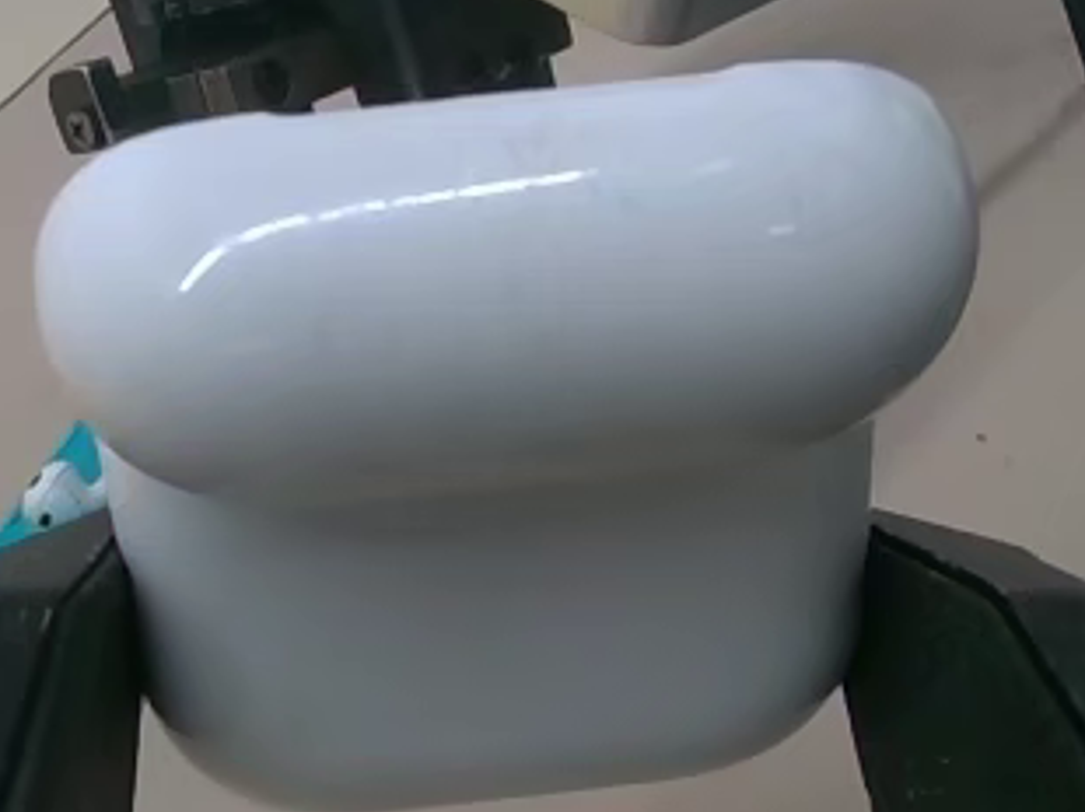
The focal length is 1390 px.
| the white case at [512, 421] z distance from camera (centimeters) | 7 |
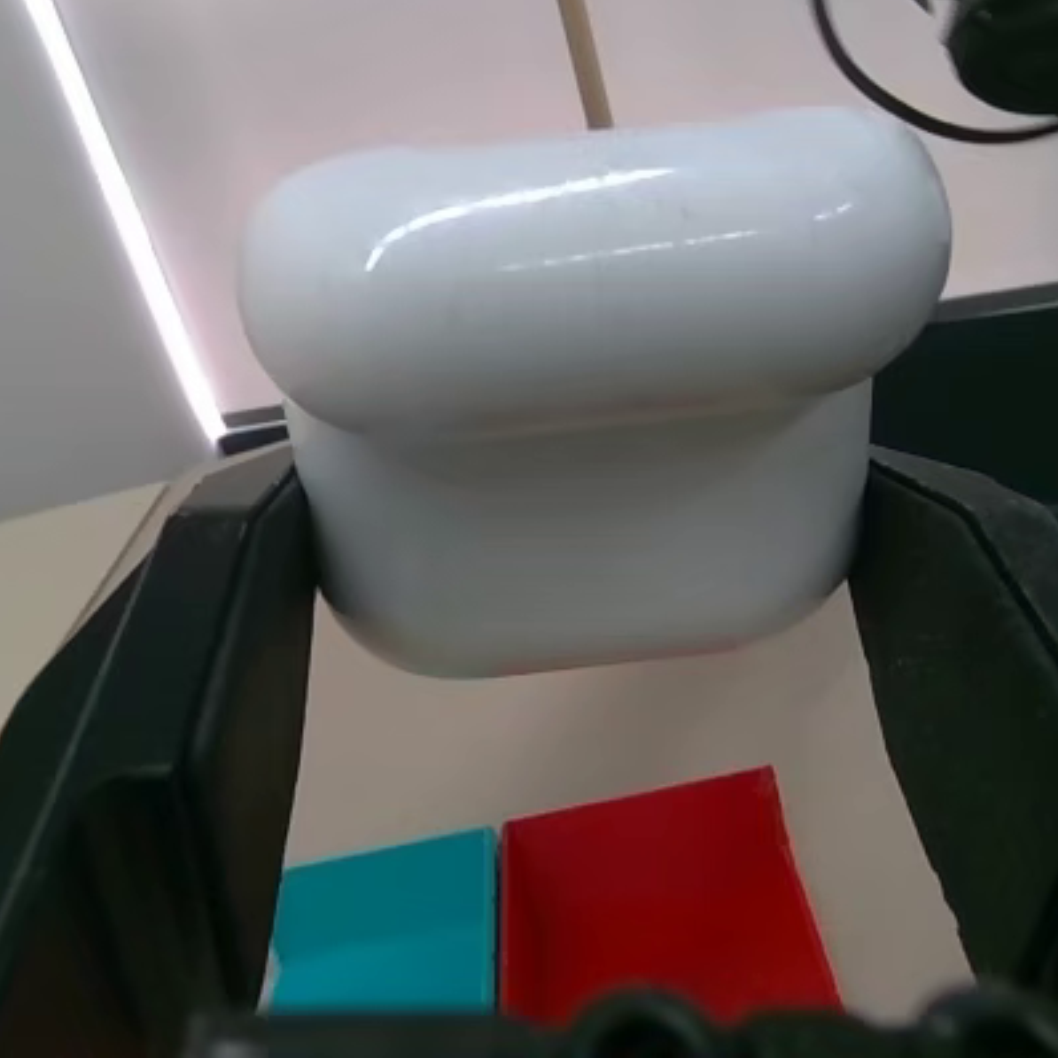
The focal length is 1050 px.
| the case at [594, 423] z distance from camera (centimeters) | 8 |
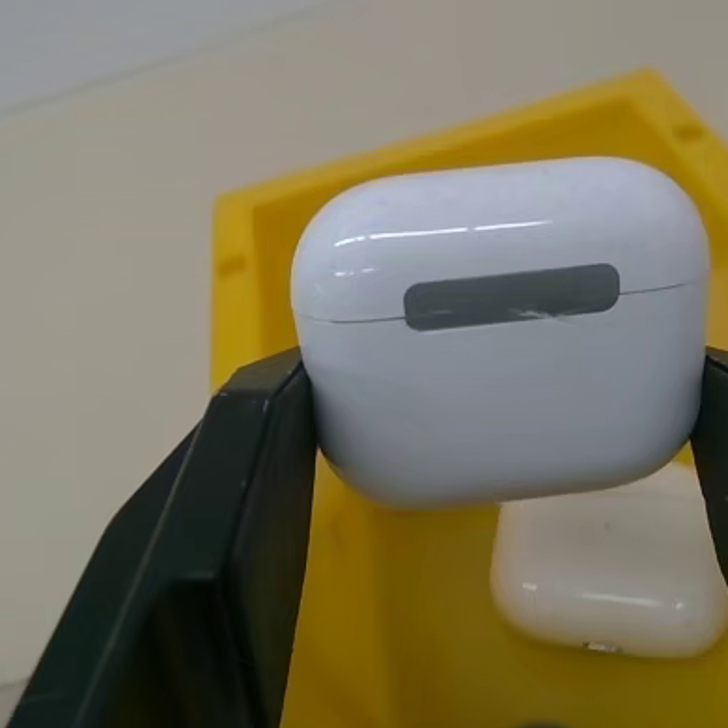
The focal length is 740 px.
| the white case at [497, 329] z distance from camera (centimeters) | 8 |
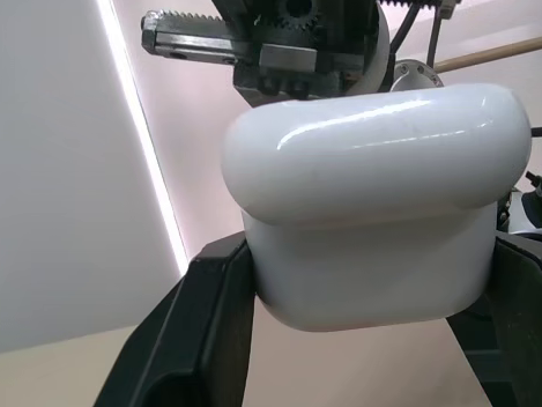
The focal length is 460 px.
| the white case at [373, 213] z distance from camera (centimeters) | 7 |
